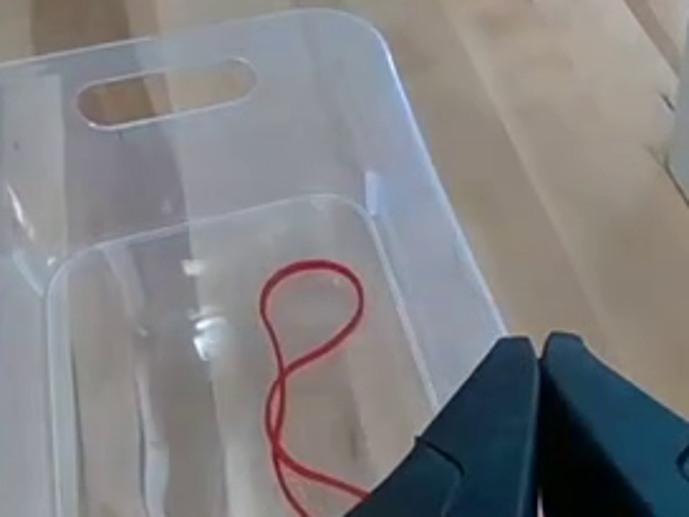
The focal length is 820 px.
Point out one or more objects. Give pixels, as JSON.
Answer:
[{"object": "clear basket", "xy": [150, 281]}]

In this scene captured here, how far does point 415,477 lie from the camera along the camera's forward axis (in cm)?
6.6

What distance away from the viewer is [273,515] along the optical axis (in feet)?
0.834

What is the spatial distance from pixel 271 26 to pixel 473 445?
8.73 inches

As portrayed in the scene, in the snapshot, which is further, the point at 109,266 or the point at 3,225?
the point at 109,266

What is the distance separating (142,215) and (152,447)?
0.317 ft

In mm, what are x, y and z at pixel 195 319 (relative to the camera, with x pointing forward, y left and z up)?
(298, 50, -21)

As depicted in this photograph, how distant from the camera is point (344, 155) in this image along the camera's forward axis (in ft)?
1.089

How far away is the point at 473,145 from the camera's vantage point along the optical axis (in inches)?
13.33

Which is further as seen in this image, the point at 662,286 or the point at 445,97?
the point at 445,97

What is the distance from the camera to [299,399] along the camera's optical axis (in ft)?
0.906

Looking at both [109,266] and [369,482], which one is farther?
[109,266]

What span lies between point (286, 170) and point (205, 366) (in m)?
0.086

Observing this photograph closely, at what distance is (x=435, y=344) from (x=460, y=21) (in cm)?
17.9

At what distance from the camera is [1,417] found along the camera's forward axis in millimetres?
282

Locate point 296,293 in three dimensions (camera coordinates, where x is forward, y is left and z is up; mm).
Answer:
(301, 16, -13)

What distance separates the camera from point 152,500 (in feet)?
0.856

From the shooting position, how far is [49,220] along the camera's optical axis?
1.027 ft
